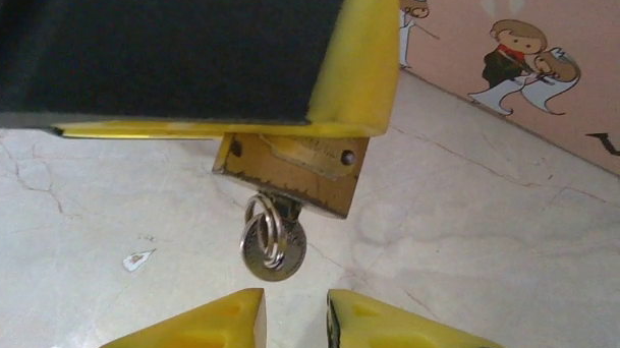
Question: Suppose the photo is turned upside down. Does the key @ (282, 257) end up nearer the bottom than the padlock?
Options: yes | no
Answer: no

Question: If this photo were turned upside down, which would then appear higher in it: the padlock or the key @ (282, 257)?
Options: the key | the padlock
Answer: the key

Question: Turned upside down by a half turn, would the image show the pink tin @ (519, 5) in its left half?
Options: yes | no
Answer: yes

